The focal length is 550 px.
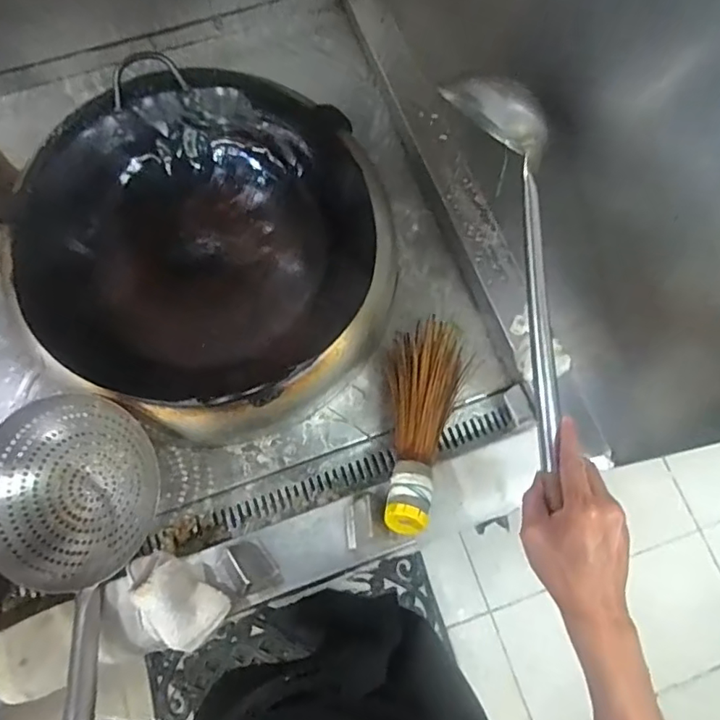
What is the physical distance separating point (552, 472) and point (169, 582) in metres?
0.43

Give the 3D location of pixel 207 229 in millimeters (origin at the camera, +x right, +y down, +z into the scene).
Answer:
(-215, -184, 776)

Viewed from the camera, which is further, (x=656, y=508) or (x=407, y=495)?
(x=656, y=508)

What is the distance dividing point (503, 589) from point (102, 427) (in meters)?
1.08

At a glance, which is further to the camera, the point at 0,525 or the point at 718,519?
the point at 718,519

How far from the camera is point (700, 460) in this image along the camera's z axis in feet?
4.72

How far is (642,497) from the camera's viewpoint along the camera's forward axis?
145.4 centimetres

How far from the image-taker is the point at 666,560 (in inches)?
57.40

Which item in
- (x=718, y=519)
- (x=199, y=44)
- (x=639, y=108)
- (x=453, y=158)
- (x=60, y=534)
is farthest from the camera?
(x=718, y=519)

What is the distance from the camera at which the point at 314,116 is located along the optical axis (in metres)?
0.74

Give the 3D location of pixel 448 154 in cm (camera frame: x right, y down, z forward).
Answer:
(13.8, -31.9, 85.6)

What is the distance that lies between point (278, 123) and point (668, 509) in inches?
53.82

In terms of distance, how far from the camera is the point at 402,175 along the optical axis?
2.983 feet

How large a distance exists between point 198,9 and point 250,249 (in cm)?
52.9

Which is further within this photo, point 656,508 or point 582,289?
point 656,508

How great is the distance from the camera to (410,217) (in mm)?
880

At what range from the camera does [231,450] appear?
2.581 feet

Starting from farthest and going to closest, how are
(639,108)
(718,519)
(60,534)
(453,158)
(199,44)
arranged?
(718,519) → (199,44) → (453,158) → (60,534) → (639,108)

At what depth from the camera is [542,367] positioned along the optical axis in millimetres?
516

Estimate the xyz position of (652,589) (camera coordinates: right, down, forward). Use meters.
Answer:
(0.773, 0.605, 1.453)

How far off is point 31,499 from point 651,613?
4.851 ft

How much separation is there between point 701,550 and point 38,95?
179.0 cm

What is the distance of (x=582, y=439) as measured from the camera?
748 mm
